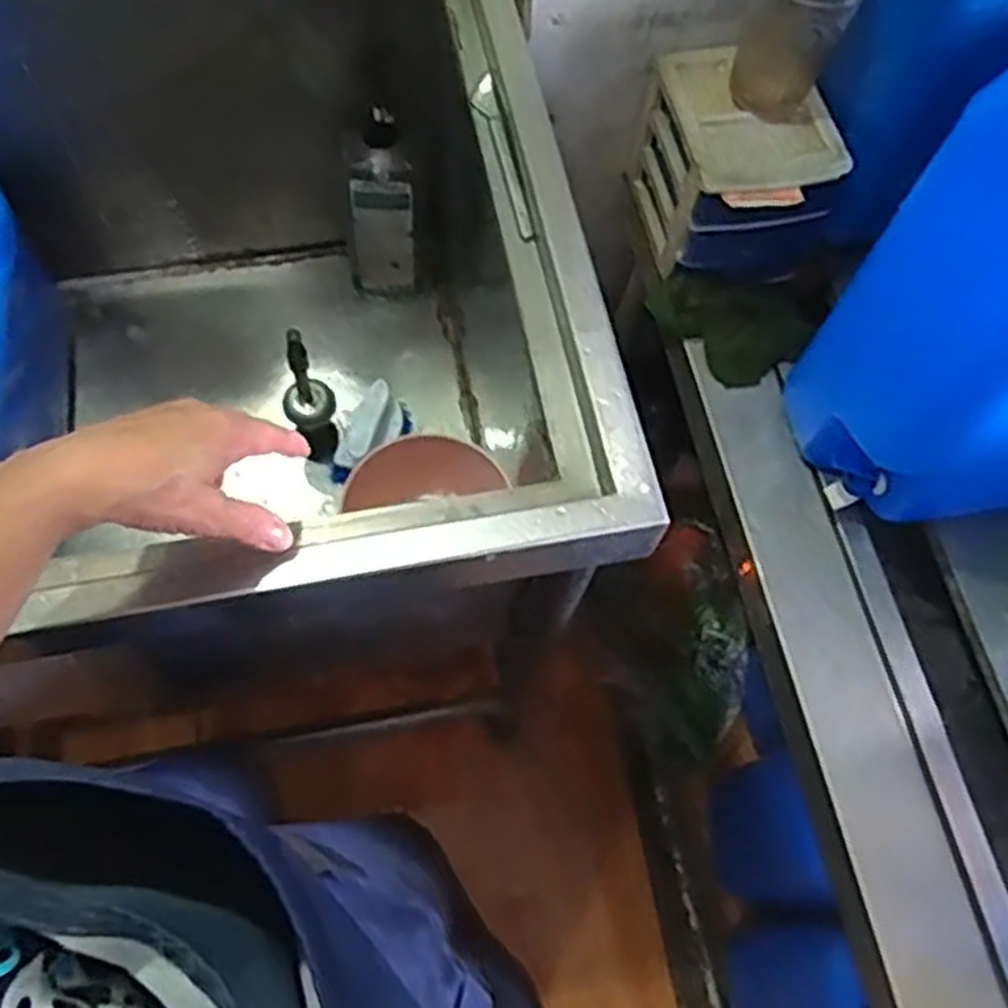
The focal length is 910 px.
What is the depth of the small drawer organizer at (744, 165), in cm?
86.1
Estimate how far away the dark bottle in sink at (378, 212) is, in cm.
99.5
